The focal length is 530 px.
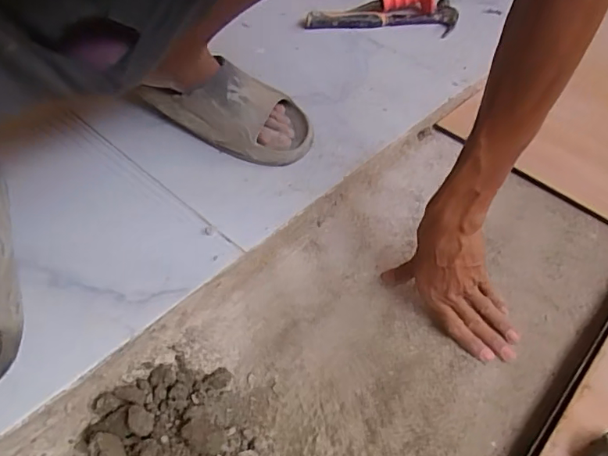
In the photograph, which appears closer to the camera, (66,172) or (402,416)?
(402,416)

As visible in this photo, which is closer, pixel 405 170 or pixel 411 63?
pixel 405 170

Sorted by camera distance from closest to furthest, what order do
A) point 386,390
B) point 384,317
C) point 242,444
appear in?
1. point 242,444
2. point 386,390
3. point 384,317

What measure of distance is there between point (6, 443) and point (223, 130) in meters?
0.429

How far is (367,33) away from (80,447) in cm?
79.4

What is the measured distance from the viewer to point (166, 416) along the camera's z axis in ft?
1.700

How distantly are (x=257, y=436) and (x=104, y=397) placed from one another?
157 mm

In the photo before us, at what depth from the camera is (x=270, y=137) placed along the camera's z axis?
707 millimetres

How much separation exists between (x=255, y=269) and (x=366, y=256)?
14.5cm

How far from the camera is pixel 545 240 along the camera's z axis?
72.7 centimetres

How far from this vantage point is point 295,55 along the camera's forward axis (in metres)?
0.926

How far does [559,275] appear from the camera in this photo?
27.05 inches

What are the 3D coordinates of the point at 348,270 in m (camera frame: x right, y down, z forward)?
(0.057, 0.054, 0.670)

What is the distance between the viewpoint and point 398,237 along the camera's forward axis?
0.713 m

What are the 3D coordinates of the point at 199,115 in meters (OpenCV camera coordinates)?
(-0.140, -0.151, 0.711)

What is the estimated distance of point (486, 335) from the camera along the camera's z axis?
60.3 centimetres

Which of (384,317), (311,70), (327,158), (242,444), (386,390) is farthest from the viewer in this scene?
(311,70)

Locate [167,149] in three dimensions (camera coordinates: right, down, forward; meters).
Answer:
(-0.194, -0.112, 0.754)

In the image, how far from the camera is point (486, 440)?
0.538 meters

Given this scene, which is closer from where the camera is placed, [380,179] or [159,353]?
[159,353]

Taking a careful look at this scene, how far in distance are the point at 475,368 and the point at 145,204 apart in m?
0.442

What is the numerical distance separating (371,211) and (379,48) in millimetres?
358

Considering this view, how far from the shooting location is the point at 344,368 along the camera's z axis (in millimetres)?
579
